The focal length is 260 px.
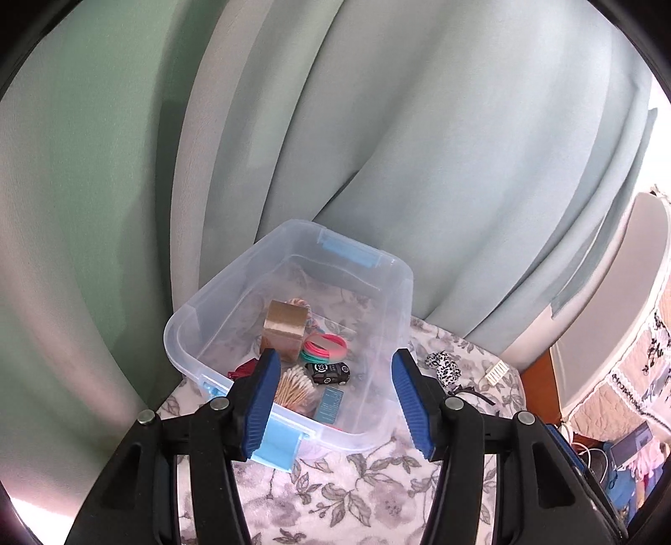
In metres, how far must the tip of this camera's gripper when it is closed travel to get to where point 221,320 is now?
0.190

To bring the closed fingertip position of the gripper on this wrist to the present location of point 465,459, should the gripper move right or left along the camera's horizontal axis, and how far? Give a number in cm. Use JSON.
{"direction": "right", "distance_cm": 3.6}

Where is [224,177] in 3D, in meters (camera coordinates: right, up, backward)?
(-0.136, 0.136, -0.281)

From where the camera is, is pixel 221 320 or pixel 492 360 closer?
pixel 221 320

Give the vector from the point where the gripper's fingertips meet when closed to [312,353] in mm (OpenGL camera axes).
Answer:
(-30, -62, -234)

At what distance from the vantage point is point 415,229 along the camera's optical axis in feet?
1.335

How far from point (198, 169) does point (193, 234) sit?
0.247 feet

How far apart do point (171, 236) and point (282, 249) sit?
179 millimetres

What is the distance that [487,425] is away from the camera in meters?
0.067

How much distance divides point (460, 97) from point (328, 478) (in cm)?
53.0

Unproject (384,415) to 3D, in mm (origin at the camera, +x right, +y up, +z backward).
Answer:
(41, -103, -185)

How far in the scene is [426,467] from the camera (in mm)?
293

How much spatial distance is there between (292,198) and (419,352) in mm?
371

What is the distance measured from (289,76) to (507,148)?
1.059 ft

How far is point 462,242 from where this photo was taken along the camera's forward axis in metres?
0.406

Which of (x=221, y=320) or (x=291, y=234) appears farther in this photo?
(x=291, y=234)

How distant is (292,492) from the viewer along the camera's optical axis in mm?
233

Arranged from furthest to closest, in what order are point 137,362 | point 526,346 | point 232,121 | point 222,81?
point 526,346 → point 137,362 → point 232,121 → point 222,81

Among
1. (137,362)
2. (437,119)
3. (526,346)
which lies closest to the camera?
(437,119)

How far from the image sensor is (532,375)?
0.461m

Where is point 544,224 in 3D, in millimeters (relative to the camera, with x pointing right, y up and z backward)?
(347, 103, -309)

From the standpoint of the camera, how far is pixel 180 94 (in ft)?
0.596

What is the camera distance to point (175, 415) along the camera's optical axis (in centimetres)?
26.0

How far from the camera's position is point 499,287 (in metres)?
0.412

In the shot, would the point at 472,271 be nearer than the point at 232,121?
No

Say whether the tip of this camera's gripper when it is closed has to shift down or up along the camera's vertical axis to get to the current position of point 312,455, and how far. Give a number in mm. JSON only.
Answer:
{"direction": "down", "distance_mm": 160}

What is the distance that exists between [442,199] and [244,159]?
29.3 centimetres
